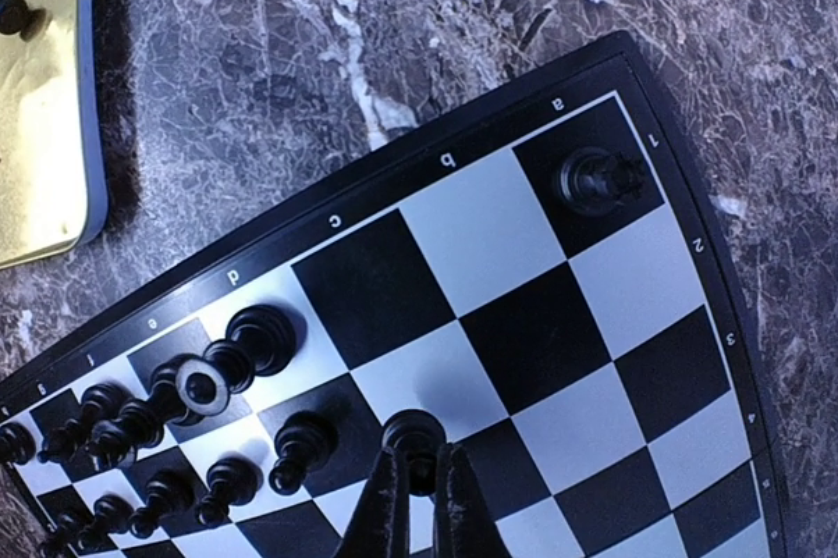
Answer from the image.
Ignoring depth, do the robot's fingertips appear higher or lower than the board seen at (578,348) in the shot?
lower
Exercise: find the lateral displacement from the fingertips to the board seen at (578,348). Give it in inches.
1.6 inches to the right
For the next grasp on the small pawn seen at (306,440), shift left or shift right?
left
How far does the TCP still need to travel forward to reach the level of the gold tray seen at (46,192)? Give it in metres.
0.066 metres
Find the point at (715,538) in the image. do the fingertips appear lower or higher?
higher
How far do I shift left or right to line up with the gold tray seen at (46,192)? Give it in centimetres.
13.5 centimetres to the left
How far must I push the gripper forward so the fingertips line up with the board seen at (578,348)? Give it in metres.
0.031 metres
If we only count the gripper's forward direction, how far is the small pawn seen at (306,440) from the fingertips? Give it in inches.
0.7 inches
